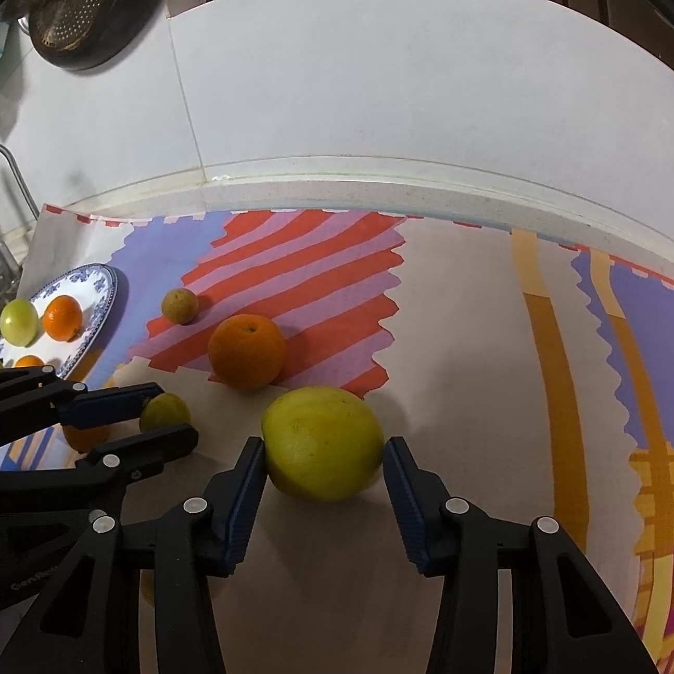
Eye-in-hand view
[request] Relative to where the blue-patterned plate near 93,285 is, is the yellow fruit near 325,440 closer to the lens or farther from it?
[reply] Closer
[request] To reach the blue-patterned plate near 93,285 in this image, which way should the yellow fruit near 325,440 go vertically?
[reply] Up
[request] I need the blue-patterned plate near 93,285 at the small orange near 246,348. Do I move it left or right in the picture?
[reply] Right
[request] The blue-patterned plate near 93,285 is fixed in place; which horizontal direction should the yellow fruit near 325,440 be shifted to reach it?
[reply] Left
[request] If a person carried the small orange near 246,348 to the blue-patterned plate near 93,285, would they be moving it farther from the camera or closer to the camera?
[reply] Farther
[request] Hey, can you tell me if the yellow fruit near 325,440 is wider than 2.1 centimetres?
[reply] Yes
